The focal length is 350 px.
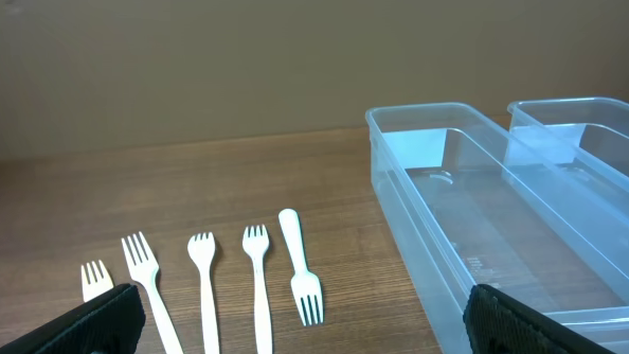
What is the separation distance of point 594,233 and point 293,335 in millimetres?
287

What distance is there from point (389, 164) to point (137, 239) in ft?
0.966

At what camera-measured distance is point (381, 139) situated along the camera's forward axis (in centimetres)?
36.5

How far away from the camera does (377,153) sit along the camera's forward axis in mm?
398

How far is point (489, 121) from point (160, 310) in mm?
397

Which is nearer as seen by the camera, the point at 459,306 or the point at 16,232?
the point at 459,306

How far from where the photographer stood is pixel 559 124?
440 mm

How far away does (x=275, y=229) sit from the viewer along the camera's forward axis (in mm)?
396

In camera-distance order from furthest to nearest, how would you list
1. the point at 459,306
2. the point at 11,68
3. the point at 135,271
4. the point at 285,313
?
the point at 11,68, the point at 135,271, the point at 285,313, the point at 459,306

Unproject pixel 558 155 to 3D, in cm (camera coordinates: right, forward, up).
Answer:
(25.7, 36.4, 2.3)

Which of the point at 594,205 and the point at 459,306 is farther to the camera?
the point at 594,205

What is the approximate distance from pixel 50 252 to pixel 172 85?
1.013ft

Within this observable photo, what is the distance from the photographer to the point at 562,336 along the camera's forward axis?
6.5 centimetres

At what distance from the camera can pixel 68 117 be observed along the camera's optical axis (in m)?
0.569

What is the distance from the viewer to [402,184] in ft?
0.970

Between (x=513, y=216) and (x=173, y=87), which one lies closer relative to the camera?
(x=513, y=216)

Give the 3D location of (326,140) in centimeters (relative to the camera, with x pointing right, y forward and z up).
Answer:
(2.0, 59.4, 6.3)

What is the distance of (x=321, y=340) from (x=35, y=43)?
59.0 cm

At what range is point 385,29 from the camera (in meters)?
0.557

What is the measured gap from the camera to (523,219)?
0.384 metres

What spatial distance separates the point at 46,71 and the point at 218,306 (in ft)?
1.623

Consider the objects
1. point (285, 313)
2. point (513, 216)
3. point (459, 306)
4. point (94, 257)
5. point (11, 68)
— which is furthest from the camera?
point (11, 68)

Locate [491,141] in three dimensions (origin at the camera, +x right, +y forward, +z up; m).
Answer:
(0.203, 0.397, 0.041)
